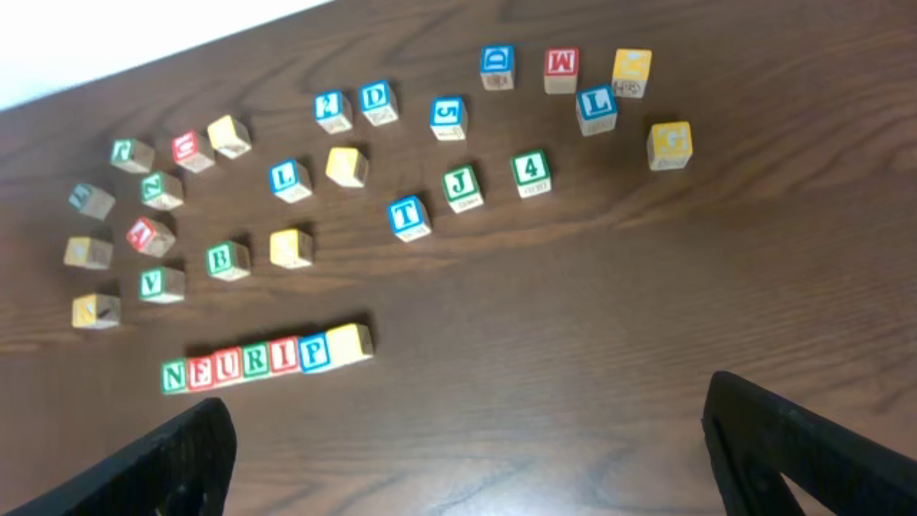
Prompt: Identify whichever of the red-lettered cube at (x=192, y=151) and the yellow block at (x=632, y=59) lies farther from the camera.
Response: The red-lettered cube

